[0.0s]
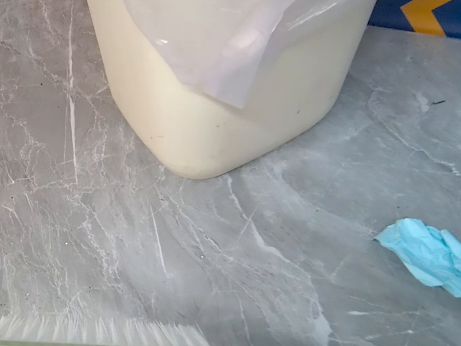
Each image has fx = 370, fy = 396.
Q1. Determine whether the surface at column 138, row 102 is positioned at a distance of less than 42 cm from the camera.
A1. yes

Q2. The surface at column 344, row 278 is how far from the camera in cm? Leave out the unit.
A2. 29.4

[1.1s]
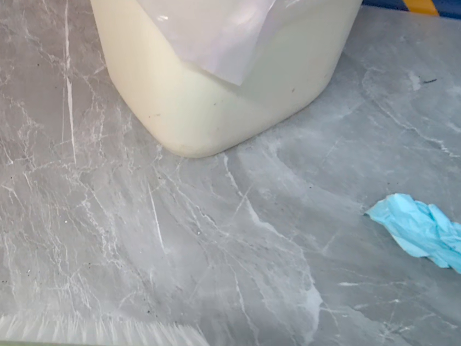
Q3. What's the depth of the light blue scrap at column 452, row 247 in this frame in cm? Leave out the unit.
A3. 30.0

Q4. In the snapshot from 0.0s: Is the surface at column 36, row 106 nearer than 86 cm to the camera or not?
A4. yes

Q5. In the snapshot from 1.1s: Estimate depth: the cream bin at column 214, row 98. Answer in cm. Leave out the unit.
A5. 29.4

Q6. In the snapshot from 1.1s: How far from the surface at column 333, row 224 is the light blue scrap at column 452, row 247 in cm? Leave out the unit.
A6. 6.7

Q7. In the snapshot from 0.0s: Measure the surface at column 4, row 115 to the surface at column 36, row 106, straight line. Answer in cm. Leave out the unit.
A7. 4.0

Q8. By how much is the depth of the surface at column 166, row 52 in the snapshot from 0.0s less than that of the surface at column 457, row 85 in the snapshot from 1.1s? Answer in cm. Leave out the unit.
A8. 20.6

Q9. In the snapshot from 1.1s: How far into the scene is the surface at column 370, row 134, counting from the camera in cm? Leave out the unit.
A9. 37.9

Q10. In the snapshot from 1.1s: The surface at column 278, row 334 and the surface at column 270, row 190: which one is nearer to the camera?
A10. surface at column 278, row 334

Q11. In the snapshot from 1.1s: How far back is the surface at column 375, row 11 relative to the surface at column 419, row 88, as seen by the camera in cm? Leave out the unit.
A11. 7.7

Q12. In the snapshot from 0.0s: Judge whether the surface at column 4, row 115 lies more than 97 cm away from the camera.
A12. no

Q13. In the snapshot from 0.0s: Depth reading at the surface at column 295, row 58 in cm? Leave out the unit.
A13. 28.8

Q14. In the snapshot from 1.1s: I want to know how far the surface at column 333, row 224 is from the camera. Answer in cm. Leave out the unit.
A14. 32.0

